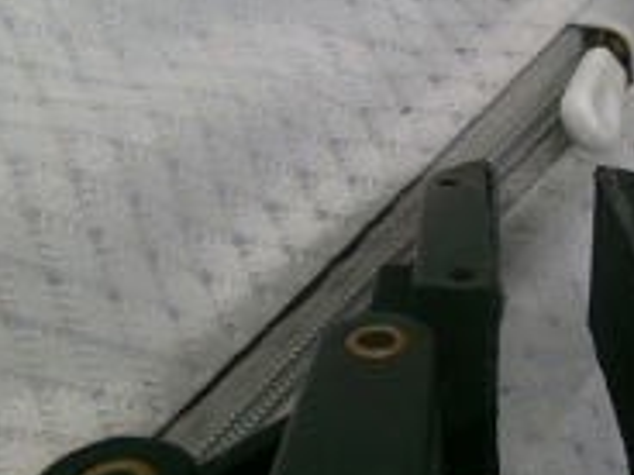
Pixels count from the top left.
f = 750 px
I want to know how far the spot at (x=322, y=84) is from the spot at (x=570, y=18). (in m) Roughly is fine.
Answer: About 0.05 meters.
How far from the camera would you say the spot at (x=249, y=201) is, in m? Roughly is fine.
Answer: About 0.12 meters.
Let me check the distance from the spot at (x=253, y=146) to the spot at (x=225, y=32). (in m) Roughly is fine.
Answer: About 0.03 meters.
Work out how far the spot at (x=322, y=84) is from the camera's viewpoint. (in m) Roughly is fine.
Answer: About 0.13 meters.
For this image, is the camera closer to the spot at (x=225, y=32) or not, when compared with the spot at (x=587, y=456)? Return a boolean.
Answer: False
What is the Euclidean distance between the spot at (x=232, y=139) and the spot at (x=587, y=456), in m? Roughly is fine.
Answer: About 0.08 meters.
